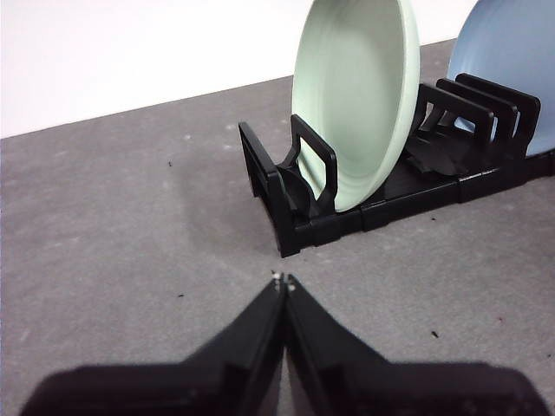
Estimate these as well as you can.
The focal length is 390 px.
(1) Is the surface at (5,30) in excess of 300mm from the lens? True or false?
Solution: true
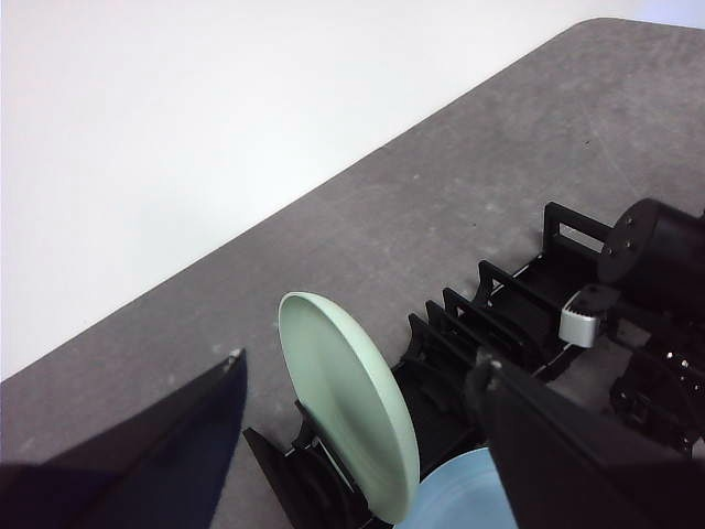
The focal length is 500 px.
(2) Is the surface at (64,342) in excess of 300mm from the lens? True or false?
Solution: true
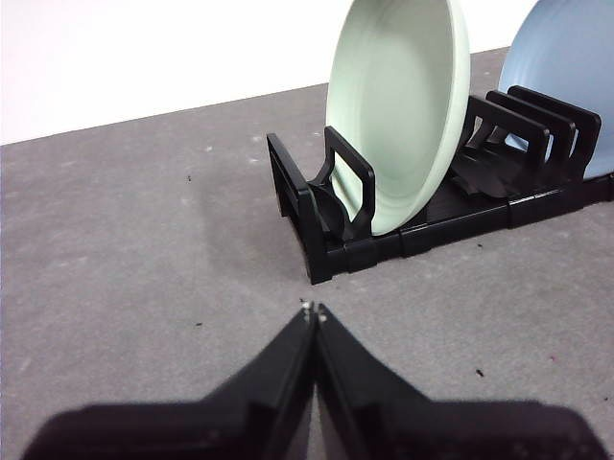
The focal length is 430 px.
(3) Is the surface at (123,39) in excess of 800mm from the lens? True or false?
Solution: false
